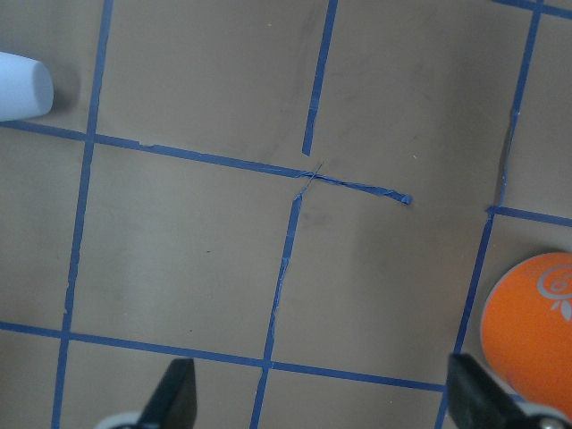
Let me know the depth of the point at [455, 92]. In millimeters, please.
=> 487
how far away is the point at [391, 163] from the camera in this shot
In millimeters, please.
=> 493
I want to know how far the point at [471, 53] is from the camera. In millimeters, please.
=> 482
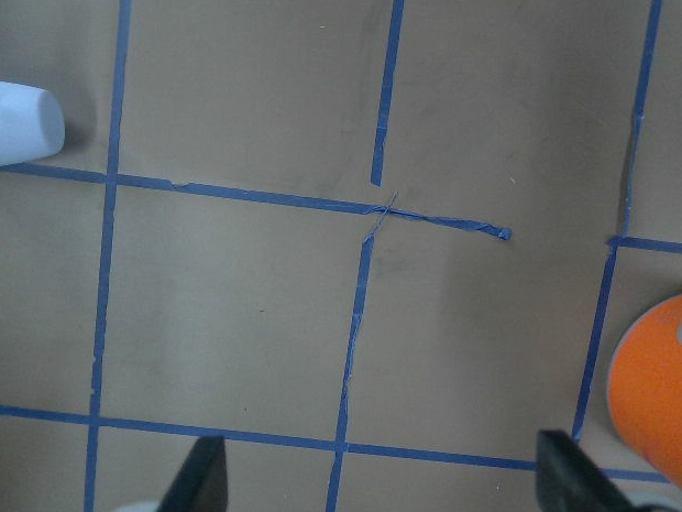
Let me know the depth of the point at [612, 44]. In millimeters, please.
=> 474
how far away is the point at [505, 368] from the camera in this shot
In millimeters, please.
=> 509
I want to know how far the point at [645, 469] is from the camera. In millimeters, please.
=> 527
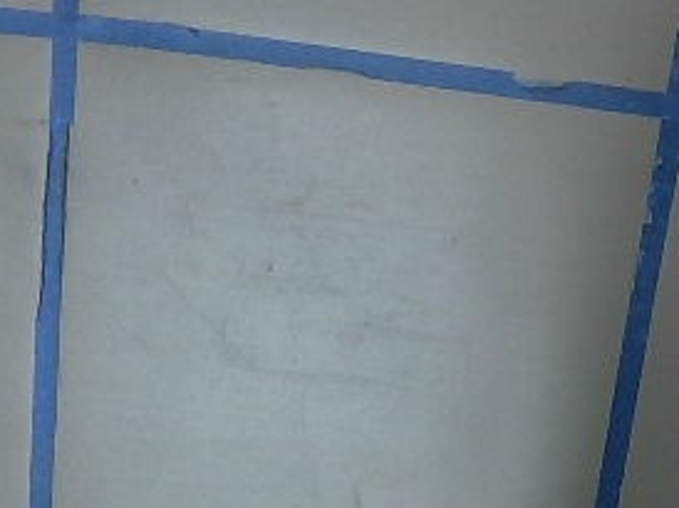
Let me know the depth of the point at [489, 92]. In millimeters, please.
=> 452
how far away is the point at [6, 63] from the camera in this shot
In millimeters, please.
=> 481
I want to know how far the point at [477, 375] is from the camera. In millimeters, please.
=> 474
